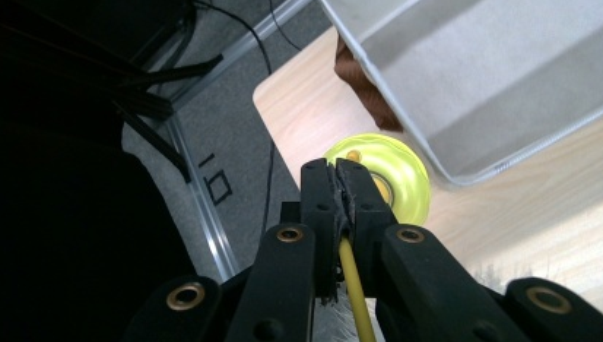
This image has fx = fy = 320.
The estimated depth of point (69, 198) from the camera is 40.2 in.
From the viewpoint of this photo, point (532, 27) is 15.9 in away.
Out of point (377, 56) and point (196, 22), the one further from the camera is point (196, 22).
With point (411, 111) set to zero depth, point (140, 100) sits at 36.0 in.
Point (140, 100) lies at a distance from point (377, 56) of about 47.7 in.
